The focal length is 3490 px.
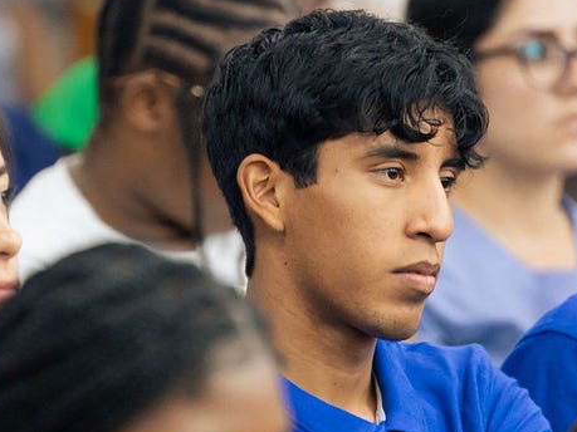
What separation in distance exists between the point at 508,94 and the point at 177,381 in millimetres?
4948

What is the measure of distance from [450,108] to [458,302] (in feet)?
7.79

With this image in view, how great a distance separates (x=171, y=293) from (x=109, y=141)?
4.08 m

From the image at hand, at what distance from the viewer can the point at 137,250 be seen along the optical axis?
386cm

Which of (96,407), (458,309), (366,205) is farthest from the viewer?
(458,309)

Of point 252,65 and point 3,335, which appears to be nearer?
point 3,335

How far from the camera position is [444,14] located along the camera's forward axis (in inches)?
329

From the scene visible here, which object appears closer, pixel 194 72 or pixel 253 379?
pixel 253 379

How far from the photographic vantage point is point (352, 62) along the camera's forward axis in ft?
17.4

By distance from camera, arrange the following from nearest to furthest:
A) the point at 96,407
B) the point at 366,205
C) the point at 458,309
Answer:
the point at 96,407
the point at 366,205
the point at 458,309

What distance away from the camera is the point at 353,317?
5263 millimetres

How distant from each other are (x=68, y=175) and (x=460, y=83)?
2432mm

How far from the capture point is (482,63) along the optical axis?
8483 millimetres

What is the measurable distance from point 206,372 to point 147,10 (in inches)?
172

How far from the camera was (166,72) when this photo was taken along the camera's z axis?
7.83 meters

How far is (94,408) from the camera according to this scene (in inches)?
140

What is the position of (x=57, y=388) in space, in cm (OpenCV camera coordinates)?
(-24, 18, 358)

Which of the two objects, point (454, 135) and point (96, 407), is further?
point (454, 135)

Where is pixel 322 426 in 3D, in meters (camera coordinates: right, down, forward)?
(0.05, 0.31, 5.18)

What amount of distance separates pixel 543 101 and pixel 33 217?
5.24 feet

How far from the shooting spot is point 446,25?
27.5ft

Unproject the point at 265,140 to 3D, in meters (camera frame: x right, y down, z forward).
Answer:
(-0.03, -0.12, 5.39)

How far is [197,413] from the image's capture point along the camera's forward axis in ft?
11.8
